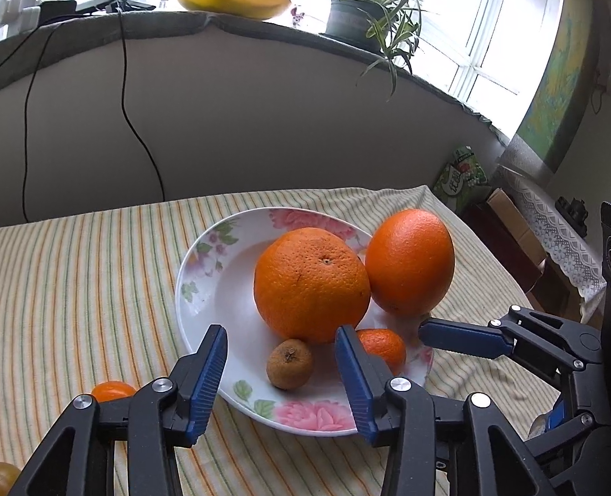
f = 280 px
Q1. How much is the distance from the small orange fruit at pixel (112, 390) to the smoother oval orange at pixel (410, 262)? No need to be exact.
A1. It's about 18 cm.

Q2. Which is at a greater distance from the camera, the smoother oval orange at pixel (410, 262) or the point at (242, 242)?
A2. The point at (242, 242) lies farther out.

Q3. Has the small orange fruit at pixel (112, 390) got more than 5 cm of space between it and the camera? Answer yes or no.
A3. yes

Q4. Say the depth of the point at (236, 115). No need to be exact.
A4. 39 cm.

